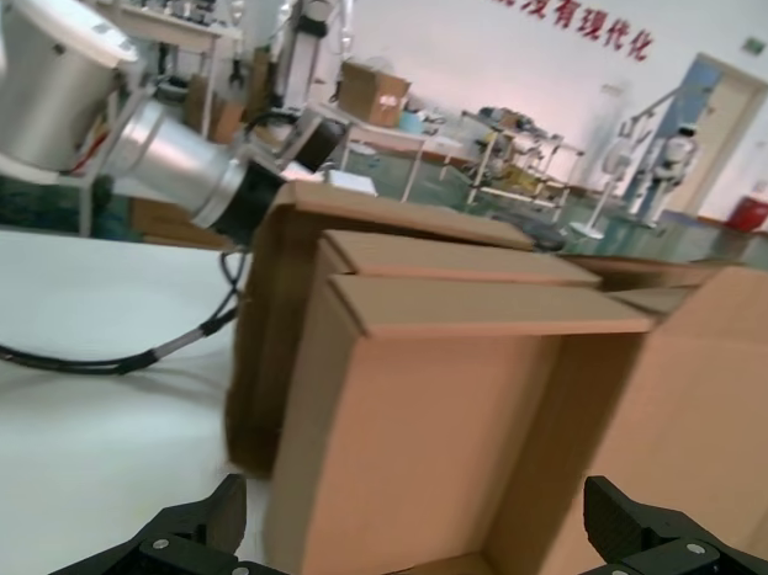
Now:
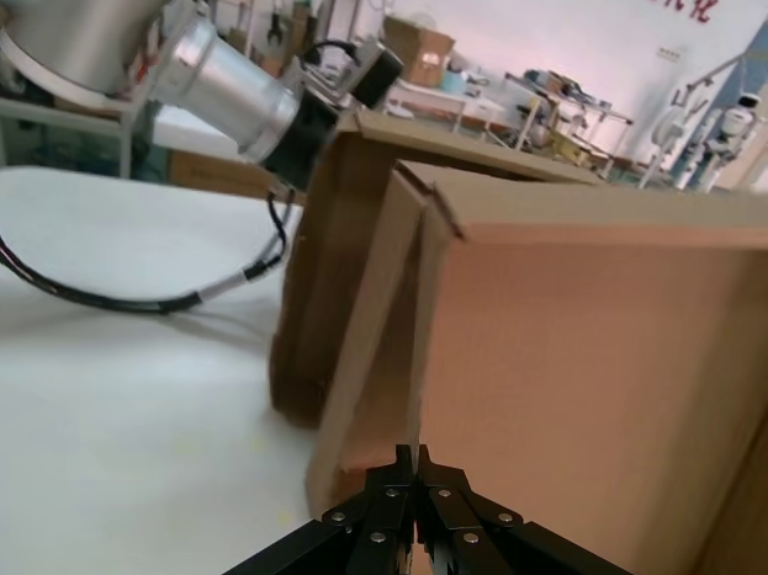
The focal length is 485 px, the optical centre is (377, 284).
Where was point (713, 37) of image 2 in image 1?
[650, 73]
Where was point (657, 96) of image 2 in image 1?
[605, 128]
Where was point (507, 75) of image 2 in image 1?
[463, 113]
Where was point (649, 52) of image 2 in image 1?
[593, 88]
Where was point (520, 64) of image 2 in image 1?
[476, 102]
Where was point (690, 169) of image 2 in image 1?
[641, 195]
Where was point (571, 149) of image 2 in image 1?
[528, 180]
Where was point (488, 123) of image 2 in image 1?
[448, 158]
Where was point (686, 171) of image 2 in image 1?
[637, 197]
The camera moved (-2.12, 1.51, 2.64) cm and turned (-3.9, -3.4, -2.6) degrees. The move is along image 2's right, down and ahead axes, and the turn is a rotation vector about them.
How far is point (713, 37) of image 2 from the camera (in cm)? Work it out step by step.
Same point in image 1: (650, 73)
Lens distortion: small
With the camera's turn undone = (650, 73) rotated by (3.9, 3.4, 2.6) degrees = (710, 38)
Disparity in x = 710 - 713 = -3 px, too small to triangulate
Estimated depth ≈ 519.8 cm
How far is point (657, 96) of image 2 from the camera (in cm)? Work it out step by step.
Same point in image 1: (605, 128)
Lens distortion: small
With the camera's turn undone = (605, 128) rotated by (3.9, 3.4, 2.6) degrees = (655, 97)
Disparity in x = 655 - 657 = -2 px, too small to triangulate
Estimated depth ≈ 543.3 cm
